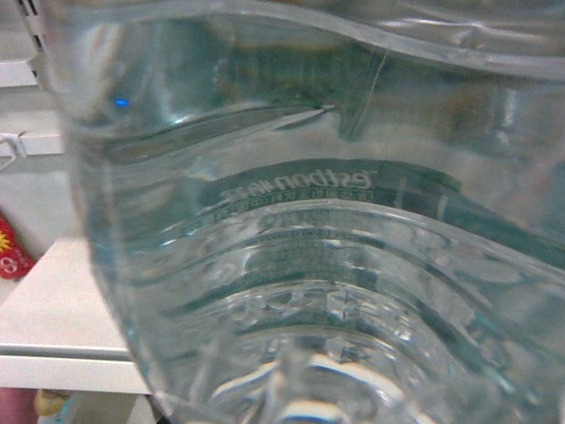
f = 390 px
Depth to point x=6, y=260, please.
69.6 cm.
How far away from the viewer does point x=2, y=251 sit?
68.9 cm.
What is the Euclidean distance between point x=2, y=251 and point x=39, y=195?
14.8 cm.
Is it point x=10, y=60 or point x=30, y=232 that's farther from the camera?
Point x=30, y=232.
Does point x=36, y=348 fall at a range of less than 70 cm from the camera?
Yes.
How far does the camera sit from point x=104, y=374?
29.4 cm.
